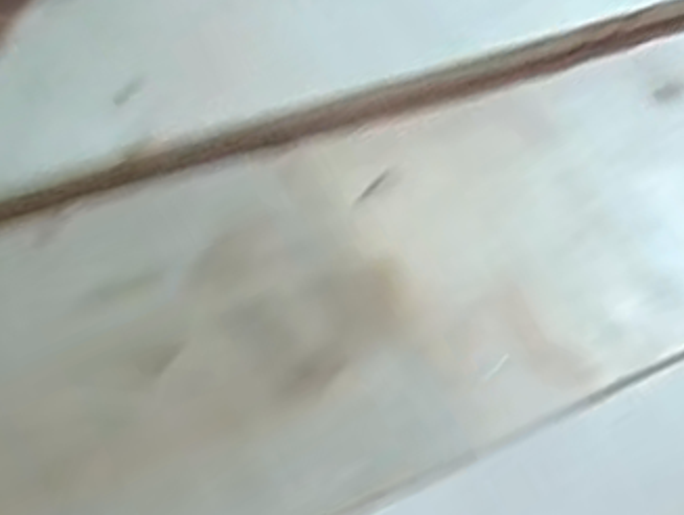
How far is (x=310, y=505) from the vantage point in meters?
0.245

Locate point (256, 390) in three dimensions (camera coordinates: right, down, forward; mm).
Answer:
(-19, 29, 268)

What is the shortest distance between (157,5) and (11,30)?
0.043 m

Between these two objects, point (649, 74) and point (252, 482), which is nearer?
point (252, 482)

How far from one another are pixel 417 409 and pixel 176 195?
0.090 meters

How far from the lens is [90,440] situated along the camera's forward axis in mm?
263

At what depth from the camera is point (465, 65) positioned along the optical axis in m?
0.328

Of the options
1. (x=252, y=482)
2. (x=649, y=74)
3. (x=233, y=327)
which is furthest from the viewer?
(x=649, y=74)

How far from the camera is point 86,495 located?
0.254m

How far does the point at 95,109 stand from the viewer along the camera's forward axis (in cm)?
32.5

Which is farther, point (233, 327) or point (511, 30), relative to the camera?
point (511, 30)

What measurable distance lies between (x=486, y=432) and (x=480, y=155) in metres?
0.082

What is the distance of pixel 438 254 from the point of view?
0.285 metres

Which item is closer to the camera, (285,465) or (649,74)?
(285,465)

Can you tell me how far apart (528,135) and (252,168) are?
72 mm

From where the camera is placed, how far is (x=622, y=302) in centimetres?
26.9

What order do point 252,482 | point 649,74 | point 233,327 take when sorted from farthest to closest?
1. point 649,74
2. point 233,327
3. point 252,482

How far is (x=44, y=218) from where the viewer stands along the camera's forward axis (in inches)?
12.05

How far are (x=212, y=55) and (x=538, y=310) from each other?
125mm

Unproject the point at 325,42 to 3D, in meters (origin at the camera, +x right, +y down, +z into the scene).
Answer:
(-0.005, -0.061, 0.339)

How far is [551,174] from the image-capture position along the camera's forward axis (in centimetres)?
29.8

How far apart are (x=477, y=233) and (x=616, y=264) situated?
0.112 ft

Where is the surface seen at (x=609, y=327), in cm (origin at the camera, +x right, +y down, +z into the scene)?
(6.0, 1.6, 26.4)
